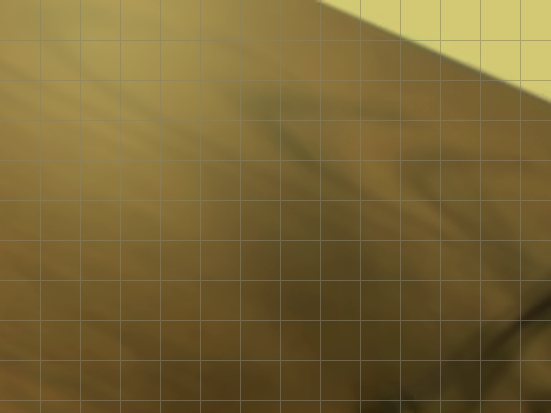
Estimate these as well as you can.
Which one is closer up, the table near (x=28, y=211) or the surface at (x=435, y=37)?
The table near (x=28, y=211).
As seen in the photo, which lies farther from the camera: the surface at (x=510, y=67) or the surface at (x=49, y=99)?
The surface at (x=510, y=67).
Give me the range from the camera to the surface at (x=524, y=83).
0.484 m.
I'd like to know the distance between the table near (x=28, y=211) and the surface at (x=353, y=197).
0.155 m.
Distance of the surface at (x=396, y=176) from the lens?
0.415 m.
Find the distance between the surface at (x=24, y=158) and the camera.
0.363 m.
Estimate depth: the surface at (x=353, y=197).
0.399 m.
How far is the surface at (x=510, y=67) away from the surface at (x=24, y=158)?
0.296 m.
